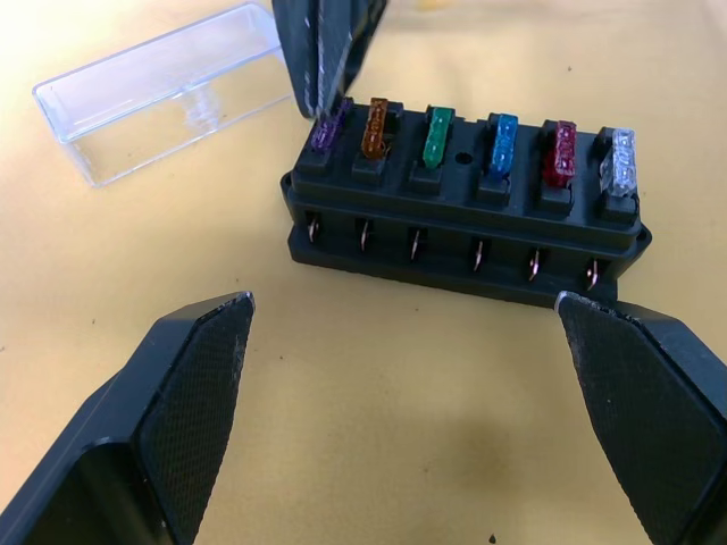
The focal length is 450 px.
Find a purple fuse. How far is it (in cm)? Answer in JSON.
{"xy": [326, 130], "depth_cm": 12.0}
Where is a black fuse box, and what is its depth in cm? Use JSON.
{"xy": [518, 239], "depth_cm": 11.4}
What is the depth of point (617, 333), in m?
0.078
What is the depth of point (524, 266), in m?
0.122
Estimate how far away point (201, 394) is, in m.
0.071
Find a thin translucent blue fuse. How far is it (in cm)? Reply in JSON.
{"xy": [619, 164], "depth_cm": 10.8}
